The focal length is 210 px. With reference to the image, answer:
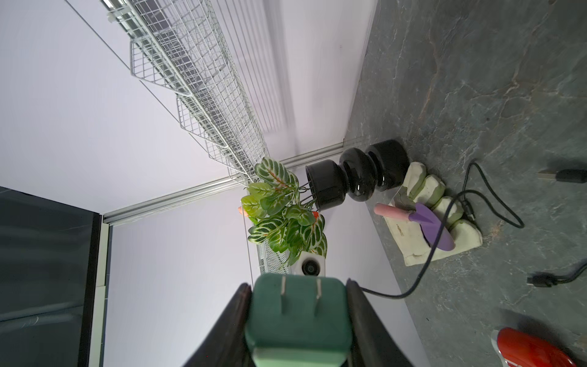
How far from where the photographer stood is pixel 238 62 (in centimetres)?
43.2

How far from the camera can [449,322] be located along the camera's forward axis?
38.5cm

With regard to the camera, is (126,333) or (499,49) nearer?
(499,49)

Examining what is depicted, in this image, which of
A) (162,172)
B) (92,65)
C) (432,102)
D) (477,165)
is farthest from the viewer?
(162,172)

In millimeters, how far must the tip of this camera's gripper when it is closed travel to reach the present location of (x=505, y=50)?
265

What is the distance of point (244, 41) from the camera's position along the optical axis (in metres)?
0.400

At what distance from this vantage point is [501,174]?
0.220m

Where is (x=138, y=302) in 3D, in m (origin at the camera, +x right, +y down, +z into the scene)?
(-0.540, 0.399, 0.711)

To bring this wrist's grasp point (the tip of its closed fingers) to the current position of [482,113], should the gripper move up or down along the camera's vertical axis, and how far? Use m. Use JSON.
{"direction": "up", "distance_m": 0.116}

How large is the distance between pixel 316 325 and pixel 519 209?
26.3 cm

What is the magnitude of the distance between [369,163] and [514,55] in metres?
0.226

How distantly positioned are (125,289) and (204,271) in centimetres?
29.2

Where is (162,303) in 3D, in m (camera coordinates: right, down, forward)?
(-0.450, 0.396, 0.699)

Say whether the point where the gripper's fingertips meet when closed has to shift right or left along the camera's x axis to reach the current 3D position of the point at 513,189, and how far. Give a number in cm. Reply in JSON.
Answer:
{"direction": "right", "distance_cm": 22.4}

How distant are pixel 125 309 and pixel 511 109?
1056 mm

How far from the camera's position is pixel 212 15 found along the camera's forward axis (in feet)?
1.044

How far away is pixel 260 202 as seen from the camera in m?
0.326

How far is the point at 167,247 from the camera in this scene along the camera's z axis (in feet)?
2.516

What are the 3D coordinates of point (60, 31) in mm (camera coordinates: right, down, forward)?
(-348, -203, 305)

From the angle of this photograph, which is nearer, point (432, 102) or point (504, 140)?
point (504, 140)

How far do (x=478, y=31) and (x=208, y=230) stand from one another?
2.698ft

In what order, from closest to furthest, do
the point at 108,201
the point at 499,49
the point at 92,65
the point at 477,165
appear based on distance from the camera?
the point at 499,49 → the point at 477,165 → the point at 92,65 → the point at 108,201

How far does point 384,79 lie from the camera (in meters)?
0.390

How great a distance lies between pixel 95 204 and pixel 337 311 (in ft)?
3.214

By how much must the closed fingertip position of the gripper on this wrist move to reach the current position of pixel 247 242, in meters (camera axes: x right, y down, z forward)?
(-0.169, 0.164, 0.639)

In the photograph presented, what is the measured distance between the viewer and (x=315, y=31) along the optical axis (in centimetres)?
41.3

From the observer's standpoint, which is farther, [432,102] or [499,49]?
[432,102]
